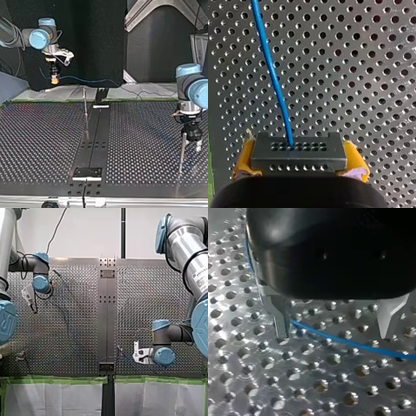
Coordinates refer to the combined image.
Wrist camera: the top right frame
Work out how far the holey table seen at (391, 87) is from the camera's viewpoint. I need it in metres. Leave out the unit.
0.335
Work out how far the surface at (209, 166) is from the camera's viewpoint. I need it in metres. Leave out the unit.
0.448
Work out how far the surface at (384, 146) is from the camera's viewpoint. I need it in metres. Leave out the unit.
0.375
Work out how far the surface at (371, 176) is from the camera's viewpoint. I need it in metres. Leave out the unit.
0.400
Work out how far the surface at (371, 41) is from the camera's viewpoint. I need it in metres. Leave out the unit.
0.317
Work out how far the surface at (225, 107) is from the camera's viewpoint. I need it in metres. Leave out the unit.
0.391
